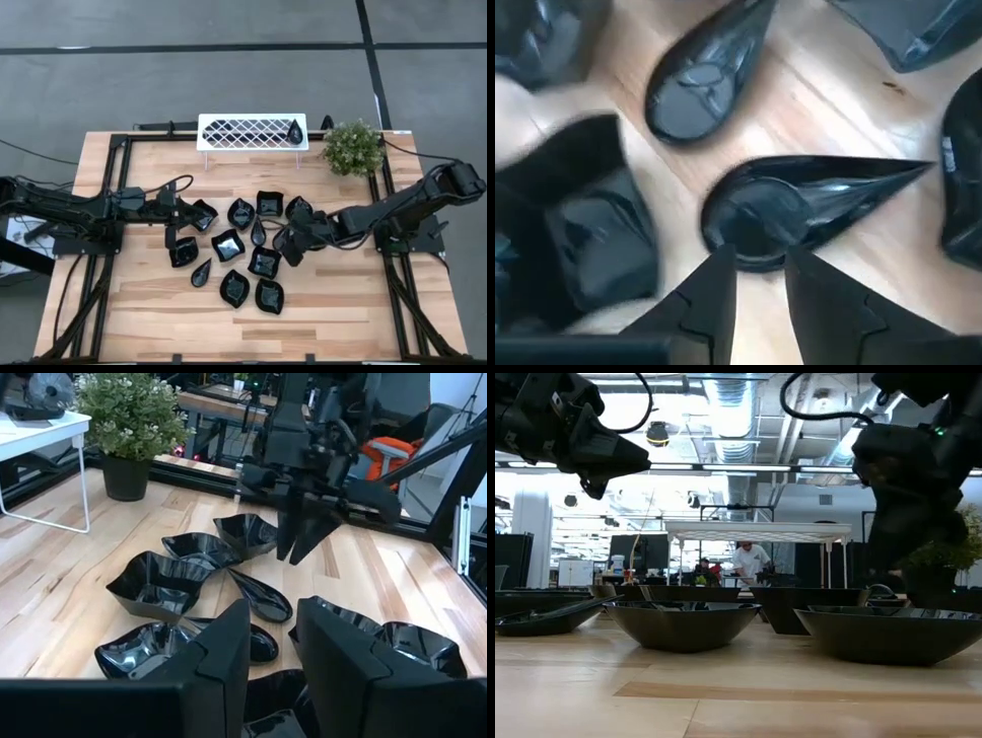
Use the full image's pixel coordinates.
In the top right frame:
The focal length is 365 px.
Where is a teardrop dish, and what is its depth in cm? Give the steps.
Location: (799, 201)
Edges: (791, 156), (834, 236)
Span in pixels = sqrt((834 - 791)^2 + (236 - 156)^2) = 91 px
True span ≈ 3.9 cm
Depth = focal length * true span / span in pixels = 365 * 3.9 / 91 = 15.6 cm
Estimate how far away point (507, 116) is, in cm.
21.6
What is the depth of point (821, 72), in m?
0.172
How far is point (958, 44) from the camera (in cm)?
13.7
